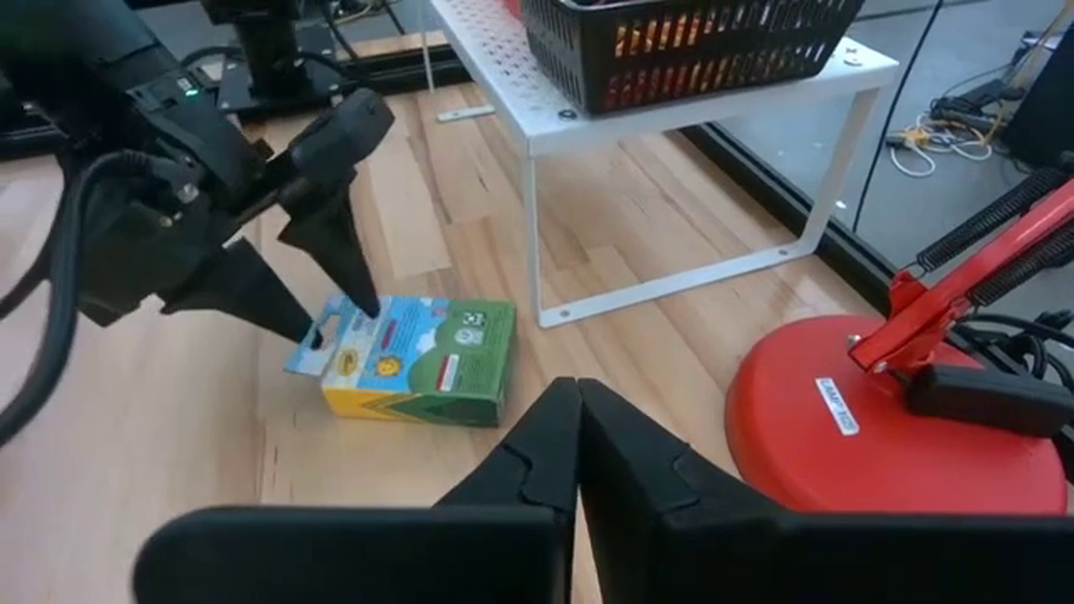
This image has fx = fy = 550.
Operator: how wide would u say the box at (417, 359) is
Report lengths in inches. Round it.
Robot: That'd be about 3 inches.
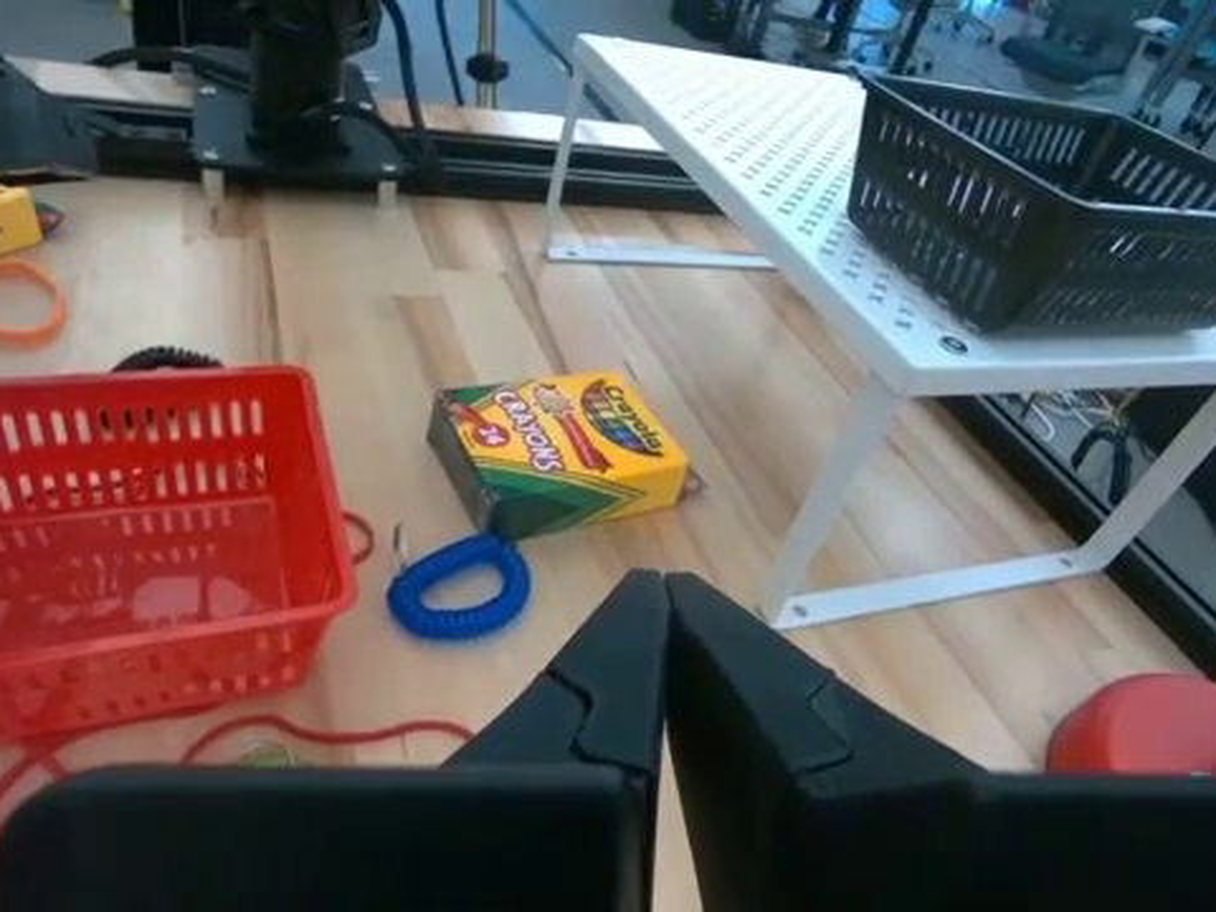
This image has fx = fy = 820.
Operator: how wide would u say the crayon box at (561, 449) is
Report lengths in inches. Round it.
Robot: That'd be about 4 inches.
